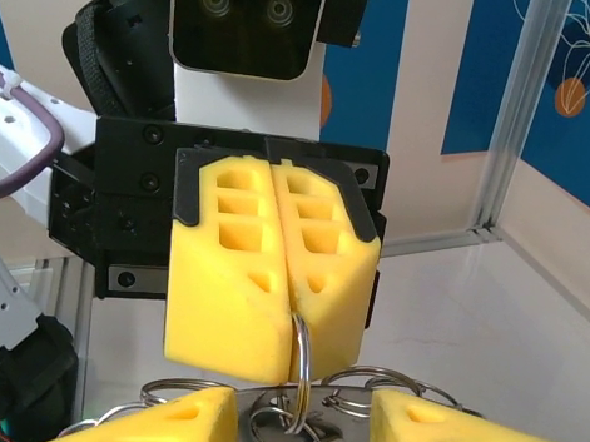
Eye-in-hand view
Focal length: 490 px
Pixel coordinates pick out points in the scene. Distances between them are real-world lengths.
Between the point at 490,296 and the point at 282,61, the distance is 0.704 m.
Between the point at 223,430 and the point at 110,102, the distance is 0.186 m.
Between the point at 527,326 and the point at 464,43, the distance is 0.443 m.
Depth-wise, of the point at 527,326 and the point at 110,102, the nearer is the point at 110,102.
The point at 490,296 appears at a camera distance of 0.761 m.
